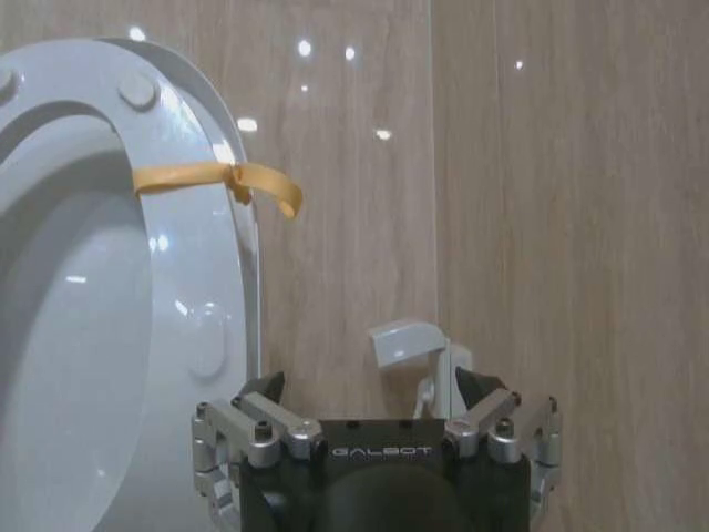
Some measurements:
Is the gap between the camera and the spot at [162, 33] smaller than 1 m? Answer yes or no. yes
Is the gap between the camera and the spot at [445, 340] smaller than 1 m? Answer yes or no. yes
Is the gap between the camera and the spot at [563, 237] smaller than 0.6 m? Answer yes or no. yes
Is the gap between the camera and the spot at [265, 468] smaller than 0.06 m? Answer yes or no. no
Is the gap between the camera and the spot at [383, 448] smaller than 0.063 m? Answer yes or no. no
Is the gap between the camera and the spot at [564, 84] smaller than 0.7 m? Answer yes or no. yes
What distance separates the spot at [26, 369] from the camera? [m] 0.341 m
